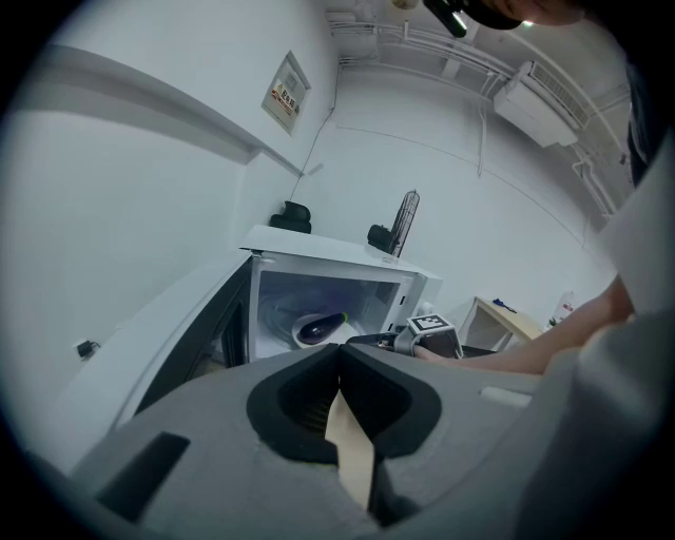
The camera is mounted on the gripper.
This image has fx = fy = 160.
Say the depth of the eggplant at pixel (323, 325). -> 0.34 m
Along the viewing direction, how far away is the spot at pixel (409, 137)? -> 1.32 m
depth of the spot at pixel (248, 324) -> 0.21 m
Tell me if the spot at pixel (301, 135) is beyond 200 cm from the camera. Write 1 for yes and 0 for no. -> 0
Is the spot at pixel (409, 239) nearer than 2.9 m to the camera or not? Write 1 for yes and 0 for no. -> 1
